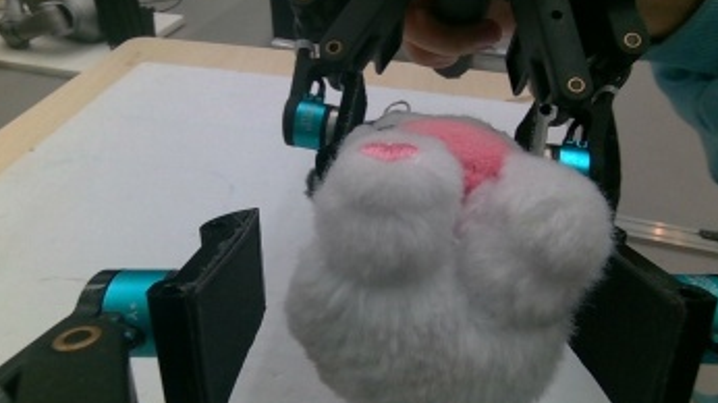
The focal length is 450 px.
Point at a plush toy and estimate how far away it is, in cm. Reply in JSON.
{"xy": [453, 256], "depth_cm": 5.3}
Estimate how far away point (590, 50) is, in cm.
13.2
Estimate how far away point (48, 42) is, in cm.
202.9
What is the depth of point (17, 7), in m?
1.980
